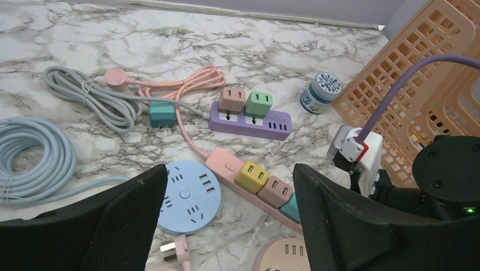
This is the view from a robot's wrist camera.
Prompt: What's nearer the fingertips, the yellow plug at [252, 176] or the pink power strip at [224, 164]?
Response: The yellow plug.

Prompt: Please estimate how far the round blue socket hub at [191, 206] lies ahead of the gripper tips along its pointing axis. No need to be exact. Don't use digits.
Response: Three inches.

Prompt: In this wrist-cam shot, is the round blue socket hub at [191, 206] on the left or the right side of the fingers?
Response: Left.

